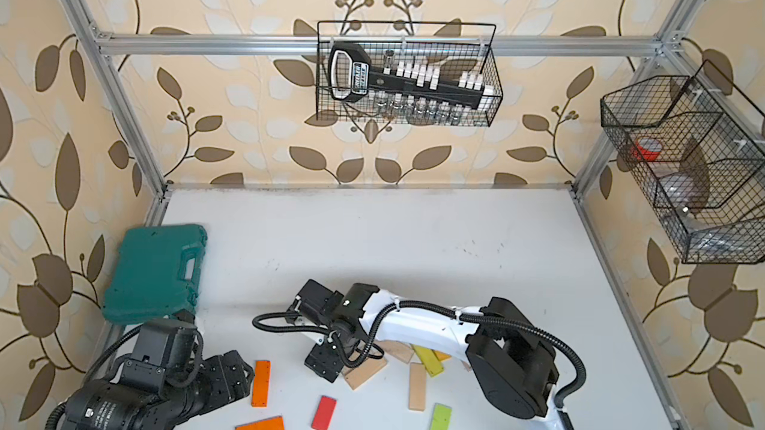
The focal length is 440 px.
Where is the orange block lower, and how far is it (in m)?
(274, 427), 0.832 m
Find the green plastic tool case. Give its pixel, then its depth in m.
(156, 273), 1.001 m
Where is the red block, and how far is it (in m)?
(322, 417), 0.839 m
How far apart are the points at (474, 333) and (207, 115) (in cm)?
84.7
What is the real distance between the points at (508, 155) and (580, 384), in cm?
79.8
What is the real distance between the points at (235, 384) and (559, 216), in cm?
94.7
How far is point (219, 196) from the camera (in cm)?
122.5
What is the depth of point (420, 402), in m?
0.858
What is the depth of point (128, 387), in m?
0.461
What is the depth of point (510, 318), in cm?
55.2
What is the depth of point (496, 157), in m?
1.185
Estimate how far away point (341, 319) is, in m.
0.670
